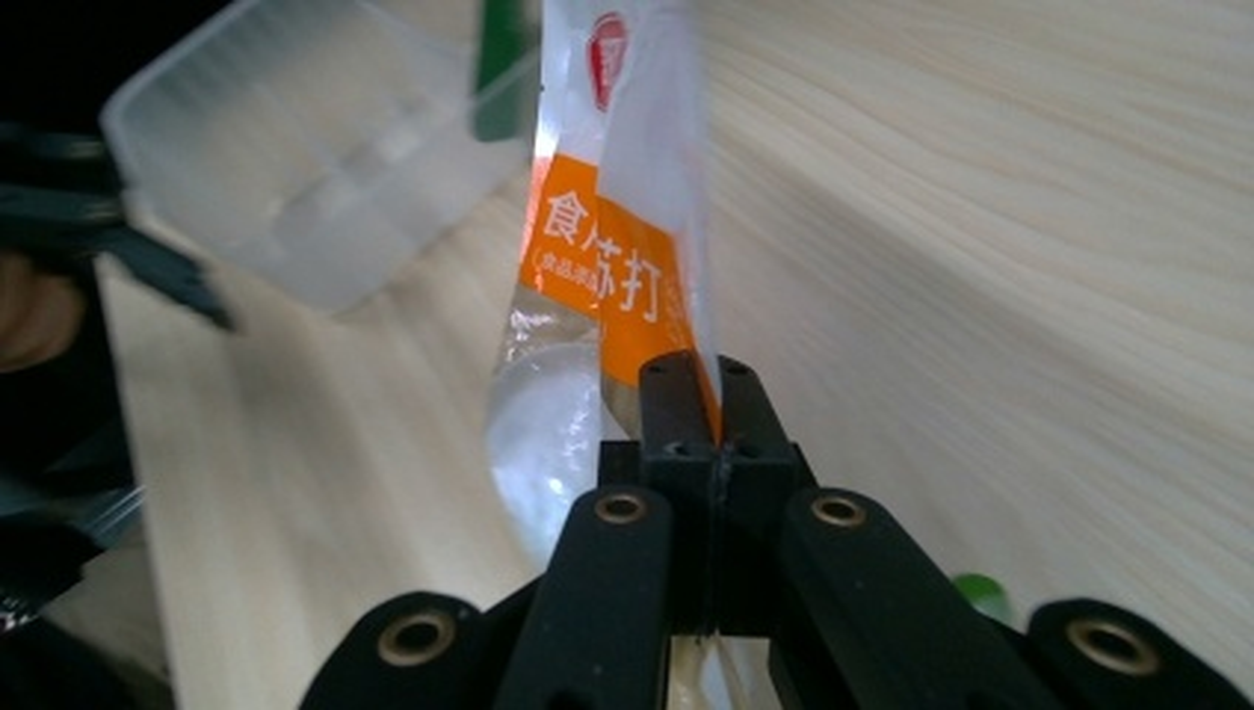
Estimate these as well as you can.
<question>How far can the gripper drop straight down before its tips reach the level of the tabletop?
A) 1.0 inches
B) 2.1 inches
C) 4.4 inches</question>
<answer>C) 4.4 inches</answer>
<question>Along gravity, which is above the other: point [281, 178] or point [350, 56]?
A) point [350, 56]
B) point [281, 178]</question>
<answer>A) point [350, 56]</answer>
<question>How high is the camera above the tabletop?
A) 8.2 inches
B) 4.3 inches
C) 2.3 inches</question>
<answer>A) 8.2 inches</answer>
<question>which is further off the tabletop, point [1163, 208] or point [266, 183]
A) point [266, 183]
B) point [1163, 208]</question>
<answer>A) point [266, 183]</answer>
